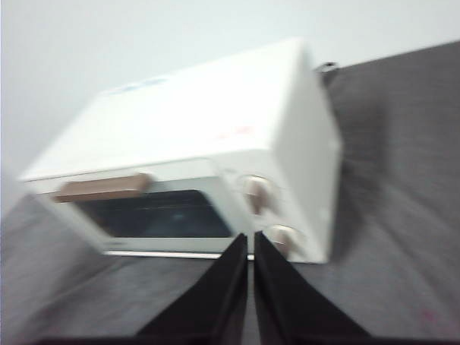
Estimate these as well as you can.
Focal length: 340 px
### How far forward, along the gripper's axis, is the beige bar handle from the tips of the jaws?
approx. 0.213 metres

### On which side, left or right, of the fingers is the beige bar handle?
left

